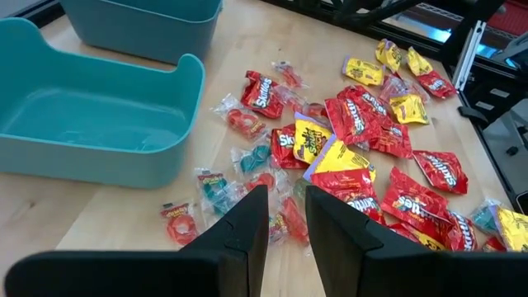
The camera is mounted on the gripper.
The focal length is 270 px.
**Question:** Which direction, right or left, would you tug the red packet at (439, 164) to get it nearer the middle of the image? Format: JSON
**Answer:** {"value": "left"}

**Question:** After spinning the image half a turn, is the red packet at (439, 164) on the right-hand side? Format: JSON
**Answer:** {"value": "no"}

